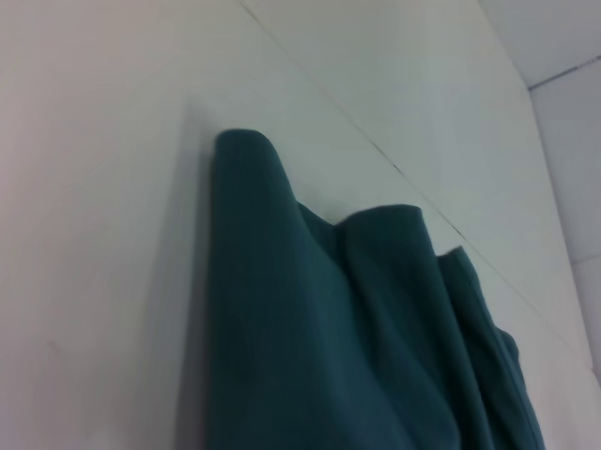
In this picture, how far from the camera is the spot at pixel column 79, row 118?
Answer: Maybe 21.3 centimetres.
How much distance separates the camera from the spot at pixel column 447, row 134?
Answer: Close to 59.3 centimetres.
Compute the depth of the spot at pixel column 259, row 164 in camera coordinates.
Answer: It's 24.5 centimetres away.
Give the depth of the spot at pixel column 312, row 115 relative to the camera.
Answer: Estimated at 36.2 centimetres.
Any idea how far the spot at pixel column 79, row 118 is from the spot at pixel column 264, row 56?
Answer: Around 15.1 centimetres, point to point.
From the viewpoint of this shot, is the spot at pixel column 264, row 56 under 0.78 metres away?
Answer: Yes
